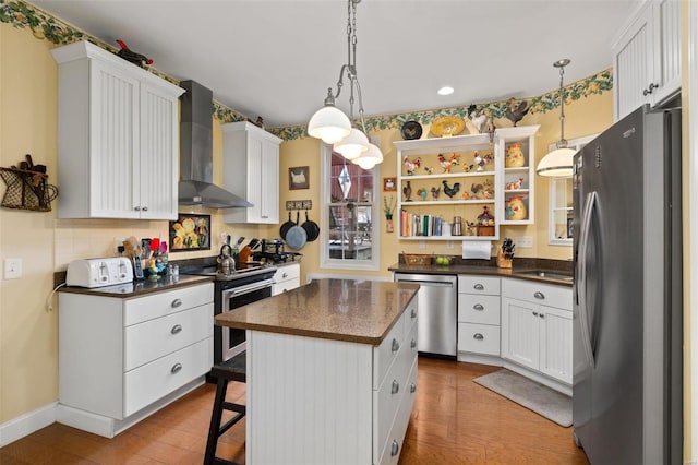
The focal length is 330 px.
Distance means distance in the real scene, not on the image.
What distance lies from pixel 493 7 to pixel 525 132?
1.58 meters

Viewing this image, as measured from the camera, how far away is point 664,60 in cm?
156

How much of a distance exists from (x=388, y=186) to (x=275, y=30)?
2.16m

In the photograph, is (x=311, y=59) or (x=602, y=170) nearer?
(x=602, y=170)

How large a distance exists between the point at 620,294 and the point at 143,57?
130 inches

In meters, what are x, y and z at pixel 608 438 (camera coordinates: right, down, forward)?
(1.19, 0.95, 1.53)

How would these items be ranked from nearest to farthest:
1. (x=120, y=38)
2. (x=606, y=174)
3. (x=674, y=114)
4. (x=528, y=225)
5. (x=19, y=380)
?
(x=674, y=114), (x=606, y=174), (x=19, y=380), (x=120, y=38), (x=528, y=225)

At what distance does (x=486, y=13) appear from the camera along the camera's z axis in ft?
7.09

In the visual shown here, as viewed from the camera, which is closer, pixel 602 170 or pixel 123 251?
pixel 602 170

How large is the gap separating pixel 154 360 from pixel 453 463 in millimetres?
2011

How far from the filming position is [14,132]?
2.04 m

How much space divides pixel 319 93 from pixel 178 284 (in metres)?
2.26

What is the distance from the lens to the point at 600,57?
2.72 metres

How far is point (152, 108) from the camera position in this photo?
8.57ft

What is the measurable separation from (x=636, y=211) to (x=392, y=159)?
9.69 feet

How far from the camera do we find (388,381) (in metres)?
1.48

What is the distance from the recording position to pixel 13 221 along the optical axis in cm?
203

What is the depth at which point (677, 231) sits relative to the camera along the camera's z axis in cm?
119

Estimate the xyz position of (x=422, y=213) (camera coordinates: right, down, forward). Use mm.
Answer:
(878, -228, 3955)

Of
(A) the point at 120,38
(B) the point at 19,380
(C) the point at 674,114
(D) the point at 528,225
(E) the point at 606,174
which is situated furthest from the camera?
(D) the point at 528,225

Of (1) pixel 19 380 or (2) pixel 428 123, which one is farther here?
(2) pixel 428 123

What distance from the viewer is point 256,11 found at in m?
2.14

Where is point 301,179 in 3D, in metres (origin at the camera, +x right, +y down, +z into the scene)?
(-0.64, -0.71, 4.44)
